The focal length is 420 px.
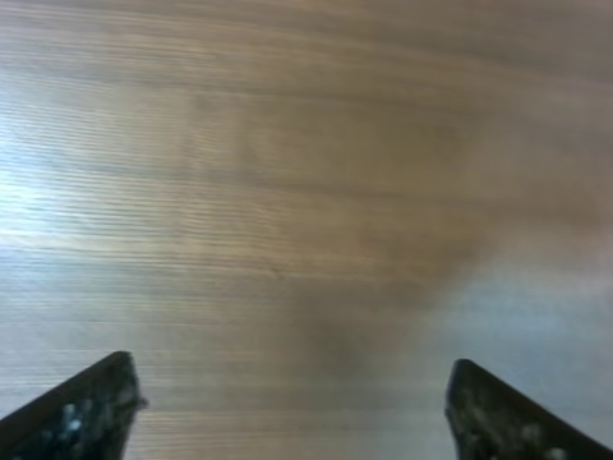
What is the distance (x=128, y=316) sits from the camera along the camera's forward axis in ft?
0.755

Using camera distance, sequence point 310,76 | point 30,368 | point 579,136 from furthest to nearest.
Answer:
point 579,136
point 310,76
point 30,368

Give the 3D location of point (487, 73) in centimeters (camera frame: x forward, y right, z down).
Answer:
(28.3, 12.3, -10.7)

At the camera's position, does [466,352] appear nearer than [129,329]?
No

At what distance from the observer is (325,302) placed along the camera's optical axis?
25.2cm

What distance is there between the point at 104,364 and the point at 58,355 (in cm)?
17.5

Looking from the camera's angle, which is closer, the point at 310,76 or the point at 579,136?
the point at 310,76

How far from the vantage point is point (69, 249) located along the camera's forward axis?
0.226m

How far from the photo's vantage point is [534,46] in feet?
0.958

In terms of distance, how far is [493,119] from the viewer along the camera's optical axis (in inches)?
11.11

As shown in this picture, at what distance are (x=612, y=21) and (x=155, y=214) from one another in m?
0.351

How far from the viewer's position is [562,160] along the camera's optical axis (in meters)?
0.291

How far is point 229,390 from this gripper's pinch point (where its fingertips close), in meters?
0.161

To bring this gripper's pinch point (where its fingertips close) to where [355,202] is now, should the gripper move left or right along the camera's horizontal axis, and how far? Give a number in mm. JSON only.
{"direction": "right", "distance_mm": 33}

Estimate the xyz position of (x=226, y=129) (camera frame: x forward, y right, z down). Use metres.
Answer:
(0.247, -0.048, -0.060)

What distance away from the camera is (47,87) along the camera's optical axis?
0.751ft

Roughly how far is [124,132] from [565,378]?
0.324 meters

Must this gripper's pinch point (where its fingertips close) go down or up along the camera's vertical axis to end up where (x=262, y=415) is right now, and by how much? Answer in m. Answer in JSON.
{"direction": "down", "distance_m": 0.075}

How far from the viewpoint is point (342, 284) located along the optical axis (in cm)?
25.5

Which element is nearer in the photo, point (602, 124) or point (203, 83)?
point (203, 83)

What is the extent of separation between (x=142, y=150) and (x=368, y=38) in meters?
0.158

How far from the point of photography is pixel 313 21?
0.262m

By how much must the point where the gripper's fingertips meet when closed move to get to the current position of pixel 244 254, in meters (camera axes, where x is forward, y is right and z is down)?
(0.149, -0.034, -0.019)

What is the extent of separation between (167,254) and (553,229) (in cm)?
25.5

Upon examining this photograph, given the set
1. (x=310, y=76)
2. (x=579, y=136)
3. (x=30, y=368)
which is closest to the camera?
(x=30, y=368)

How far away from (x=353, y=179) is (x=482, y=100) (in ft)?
0.354

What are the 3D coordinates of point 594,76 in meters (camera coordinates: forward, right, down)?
(0.300, 0.208, -0.111)
